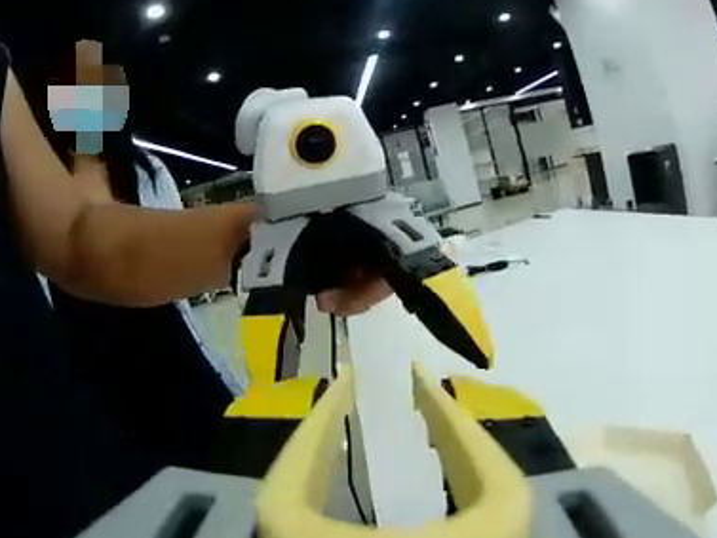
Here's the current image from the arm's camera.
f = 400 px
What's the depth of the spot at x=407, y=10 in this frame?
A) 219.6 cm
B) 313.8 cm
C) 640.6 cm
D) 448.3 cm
B
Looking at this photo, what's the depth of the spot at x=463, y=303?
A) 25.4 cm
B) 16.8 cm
B
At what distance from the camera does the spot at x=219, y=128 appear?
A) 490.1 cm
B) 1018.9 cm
A
